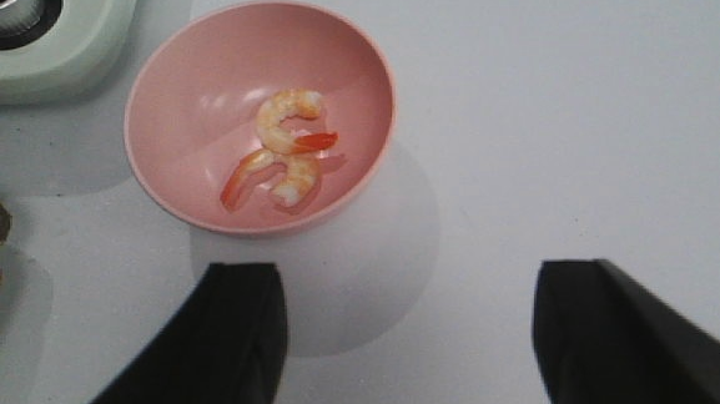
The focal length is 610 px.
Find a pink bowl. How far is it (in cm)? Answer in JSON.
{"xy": [197, 92], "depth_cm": 34.1}
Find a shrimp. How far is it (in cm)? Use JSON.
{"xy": [290, 102], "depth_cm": 35.6}
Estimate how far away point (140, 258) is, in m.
0.334
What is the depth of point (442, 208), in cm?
34.6
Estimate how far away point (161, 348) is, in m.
0.086
